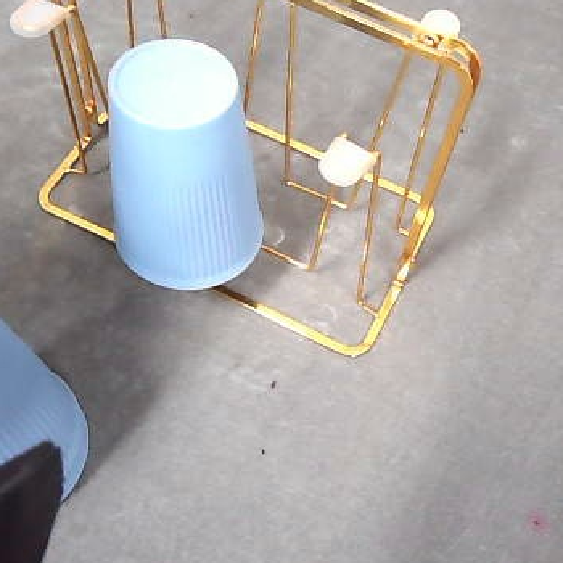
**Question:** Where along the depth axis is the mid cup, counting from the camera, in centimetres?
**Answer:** 32.3 cm.

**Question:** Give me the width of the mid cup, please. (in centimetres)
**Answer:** 6.8 cm.

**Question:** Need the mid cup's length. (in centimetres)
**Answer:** 12.3 cm.

